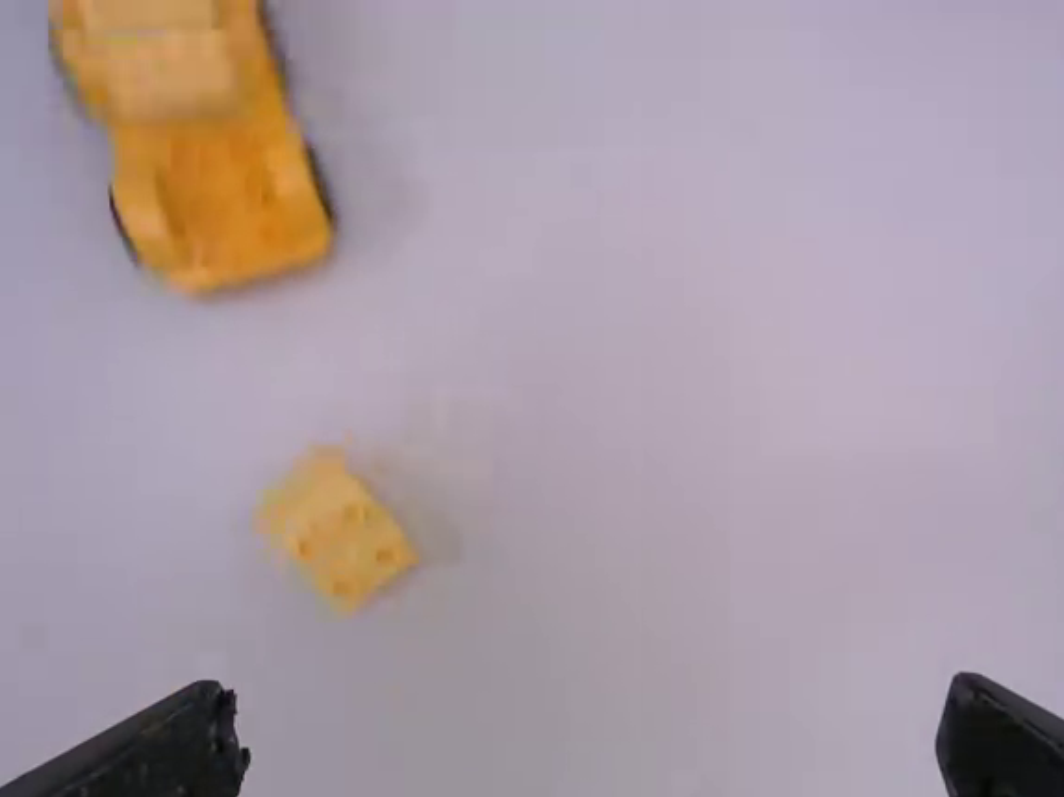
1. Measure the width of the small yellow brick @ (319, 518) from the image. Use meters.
About 0.030m
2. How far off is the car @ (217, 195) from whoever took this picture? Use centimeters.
About 21.7cm
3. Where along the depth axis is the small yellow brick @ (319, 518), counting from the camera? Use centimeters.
About 22.4cm
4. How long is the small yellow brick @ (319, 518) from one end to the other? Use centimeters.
About 4.8cm
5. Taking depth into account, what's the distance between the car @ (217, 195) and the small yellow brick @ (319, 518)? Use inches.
About 4.0in
